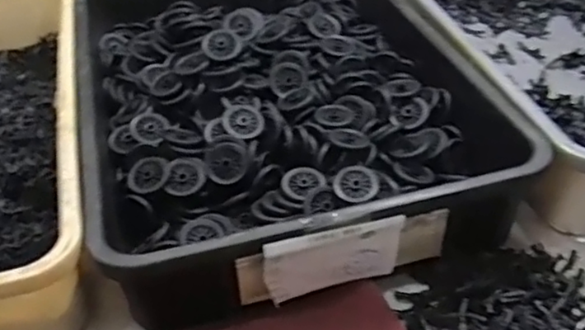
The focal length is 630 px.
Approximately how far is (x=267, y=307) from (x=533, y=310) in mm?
200

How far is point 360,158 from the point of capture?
0.571 meters

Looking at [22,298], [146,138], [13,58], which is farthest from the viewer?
[13,58]

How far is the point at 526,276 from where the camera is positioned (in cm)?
49.8

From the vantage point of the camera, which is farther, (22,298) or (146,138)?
(146,138)

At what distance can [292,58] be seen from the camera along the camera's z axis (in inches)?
25.35

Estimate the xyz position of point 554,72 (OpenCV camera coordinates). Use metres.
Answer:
(0.310, -0.109, 0.750)

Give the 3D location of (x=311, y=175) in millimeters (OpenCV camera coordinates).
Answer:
(17, 9, 549)

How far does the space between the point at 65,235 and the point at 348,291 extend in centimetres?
21.9

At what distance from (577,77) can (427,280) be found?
368 mm

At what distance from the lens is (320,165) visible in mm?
560

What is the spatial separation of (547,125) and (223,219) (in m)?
0.280

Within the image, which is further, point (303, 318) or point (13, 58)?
point (13, 58)

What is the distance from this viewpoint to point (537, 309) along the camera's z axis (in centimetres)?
46.9

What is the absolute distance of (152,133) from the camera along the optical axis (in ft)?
1.967

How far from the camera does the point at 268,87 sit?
0.628 metres

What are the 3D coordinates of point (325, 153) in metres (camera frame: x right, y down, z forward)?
(0.029, -0.010, 0.561)

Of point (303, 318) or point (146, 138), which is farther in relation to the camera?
point (146, 138)

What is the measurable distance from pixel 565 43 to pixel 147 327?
24.36 inches

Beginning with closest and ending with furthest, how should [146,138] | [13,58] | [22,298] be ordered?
[22,298] → [146,138] → [13,58]

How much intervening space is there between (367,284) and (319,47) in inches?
11.32

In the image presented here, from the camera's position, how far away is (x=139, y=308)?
48.5cm

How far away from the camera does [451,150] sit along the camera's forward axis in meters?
0.586
